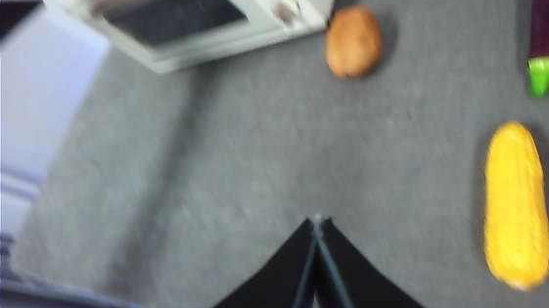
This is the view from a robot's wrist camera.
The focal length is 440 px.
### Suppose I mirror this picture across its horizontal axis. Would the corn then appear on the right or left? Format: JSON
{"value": "right"}

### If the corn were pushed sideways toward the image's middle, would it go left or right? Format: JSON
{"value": "left"}

